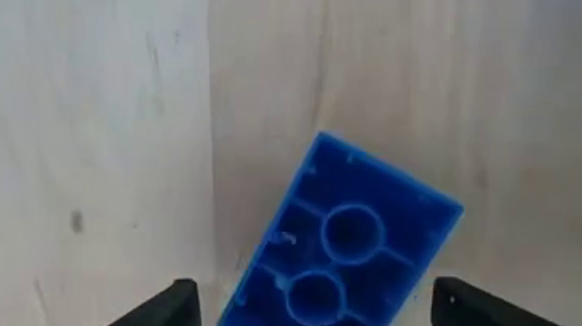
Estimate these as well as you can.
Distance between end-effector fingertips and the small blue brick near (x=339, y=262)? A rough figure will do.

The fingertips are 1cm from the small blue brick near (x=339, y=262).

